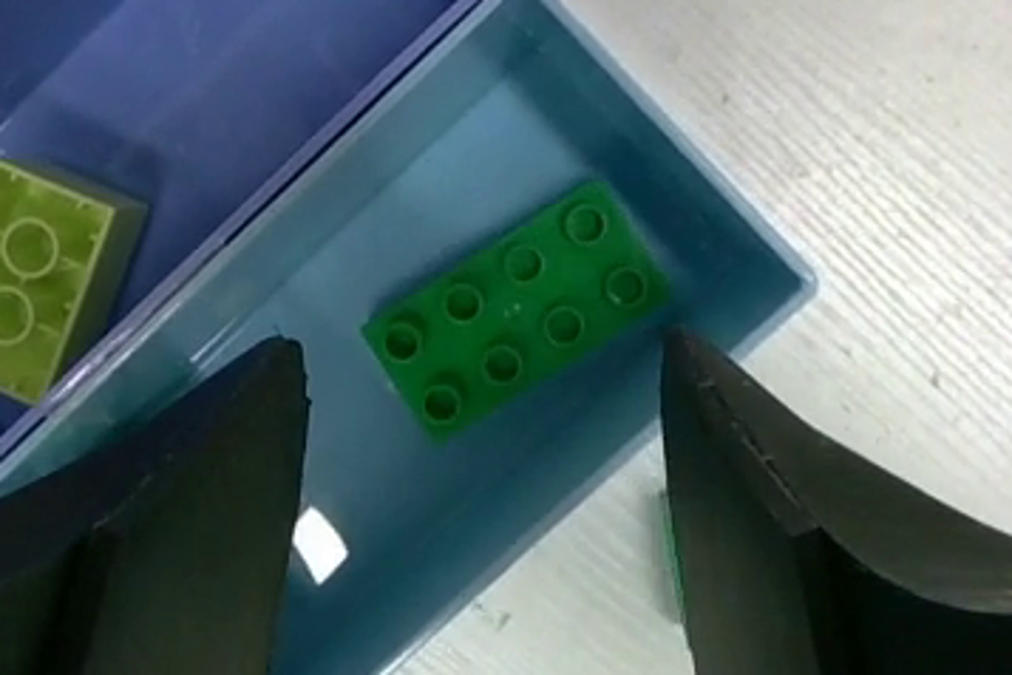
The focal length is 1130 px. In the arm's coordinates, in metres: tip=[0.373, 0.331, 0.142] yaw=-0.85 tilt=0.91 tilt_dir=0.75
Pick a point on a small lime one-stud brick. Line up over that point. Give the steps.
Small lime one-stud brick: pixel (41, 253)
Where the gripper would land: (519, 317)
Gap right in the picture ≈ -0.104 m
Gap up in the picture ≈ 0.015 m
Picture right, in the arm's axes = (cos(yaw), sin(yaw)) = (cos(-0.85), sin(-0.85)) = (0.660, -0.751)
Picture up, in the arm's axes = (-sin(yaw), cos(yaw)) = (0.751, 0.660)
Move = gap right × picture right + gap up × picture up = -0.104 × (0.660, -0.751) + 0.015 × (0.751, 0.660) = (-0.057, 0.088) m
New position = tip + move = (0.373, 0.331) + (-0.057, 0.088) = (0.316, 0.419) m
Length of the move = √((-0.057)² + 0.088²) = 0.105 m
Lined up before moving (within 0.02 m)? 0.105 ≥ 0.02, so no
